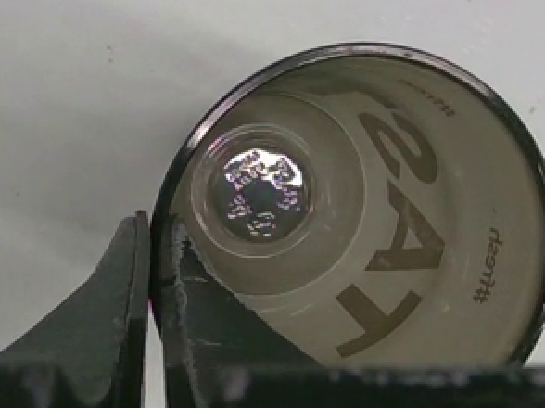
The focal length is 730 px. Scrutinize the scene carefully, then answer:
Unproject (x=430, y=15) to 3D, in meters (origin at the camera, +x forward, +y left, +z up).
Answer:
(0.269, -0.057, 0.068)

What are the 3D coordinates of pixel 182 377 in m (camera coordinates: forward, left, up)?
(0.074, 0.009, -0.017)

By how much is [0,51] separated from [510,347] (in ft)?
0.576

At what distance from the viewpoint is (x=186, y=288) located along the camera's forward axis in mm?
105

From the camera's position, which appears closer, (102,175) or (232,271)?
(232,271)

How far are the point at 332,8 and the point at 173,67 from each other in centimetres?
6.1

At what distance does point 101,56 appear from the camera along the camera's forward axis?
24.0 centimetres

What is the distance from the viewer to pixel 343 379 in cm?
3.6

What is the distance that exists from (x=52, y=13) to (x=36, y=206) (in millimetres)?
66

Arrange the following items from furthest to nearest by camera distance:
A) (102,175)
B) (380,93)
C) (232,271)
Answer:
(102,175) → (232,271) → (380,93)

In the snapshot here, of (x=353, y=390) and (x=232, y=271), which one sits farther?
(x=232, y=271)

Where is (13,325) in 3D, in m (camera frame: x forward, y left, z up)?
(0.240, 0.088, -0.042)

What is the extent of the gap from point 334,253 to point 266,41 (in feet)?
0.268

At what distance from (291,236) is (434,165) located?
5.5 centimetres

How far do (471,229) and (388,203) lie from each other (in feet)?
0.094

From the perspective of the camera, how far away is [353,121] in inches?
7.91

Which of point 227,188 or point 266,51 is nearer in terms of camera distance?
point 227,188

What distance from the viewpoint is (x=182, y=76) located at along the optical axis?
0.248m

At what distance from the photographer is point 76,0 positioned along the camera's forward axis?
236 mm

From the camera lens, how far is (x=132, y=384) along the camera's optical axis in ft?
0.231

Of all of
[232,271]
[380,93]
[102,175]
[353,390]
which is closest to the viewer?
[353,390]

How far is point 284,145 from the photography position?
22.5 cm

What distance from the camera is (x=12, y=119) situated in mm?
234
